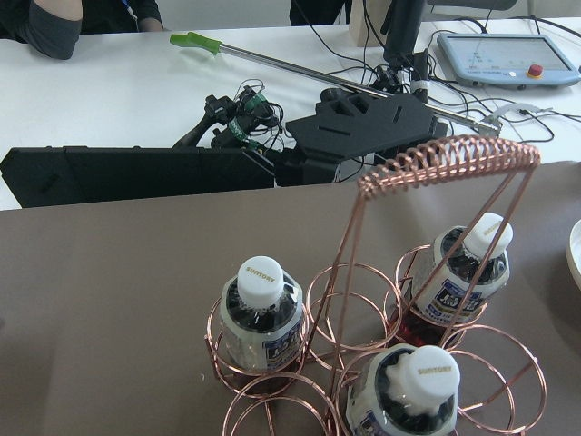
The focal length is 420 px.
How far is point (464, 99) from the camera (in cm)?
96.0
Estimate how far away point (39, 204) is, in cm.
64.4
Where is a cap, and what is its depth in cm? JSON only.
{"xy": [260, 283], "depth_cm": 26.8}
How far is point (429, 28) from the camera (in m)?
1.16
